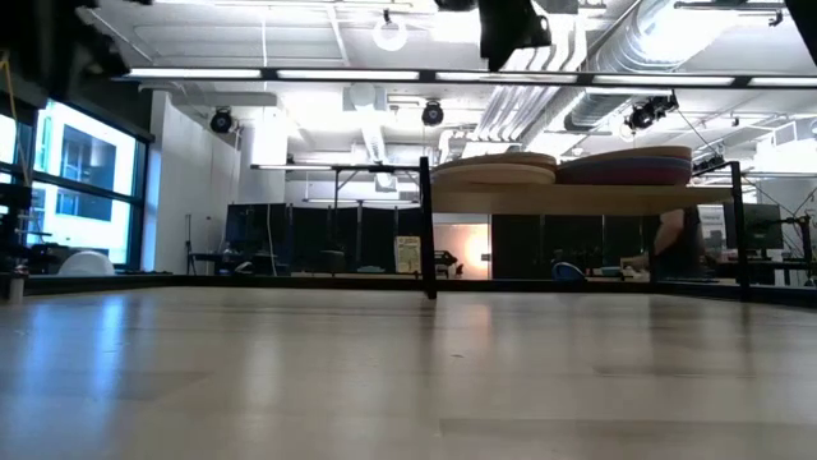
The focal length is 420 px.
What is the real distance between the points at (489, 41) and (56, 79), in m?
0.368
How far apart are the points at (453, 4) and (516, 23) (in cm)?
8.9
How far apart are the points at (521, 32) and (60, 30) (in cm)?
41.0
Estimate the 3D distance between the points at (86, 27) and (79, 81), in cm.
8.4
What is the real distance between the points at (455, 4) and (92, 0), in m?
0.354
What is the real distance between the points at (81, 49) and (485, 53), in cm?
35.3
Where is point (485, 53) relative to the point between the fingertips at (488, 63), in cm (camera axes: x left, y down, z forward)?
0.5, -0.6, -1.1
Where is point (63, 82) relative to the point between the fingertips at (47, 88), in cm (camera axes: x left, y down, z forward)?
0.0, -0.9, 1.3
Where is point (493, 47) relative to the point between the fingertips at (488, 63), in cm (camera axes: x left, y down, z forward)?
-0.2, -0.9, -1.5
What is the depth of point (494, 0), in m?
0.419
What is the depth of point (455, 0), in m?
0.481
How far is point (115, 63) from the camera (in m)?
0.400
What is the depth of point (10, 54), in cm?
28.0
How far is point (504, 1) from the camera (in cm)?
40.6
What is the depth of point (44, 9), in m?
0.294
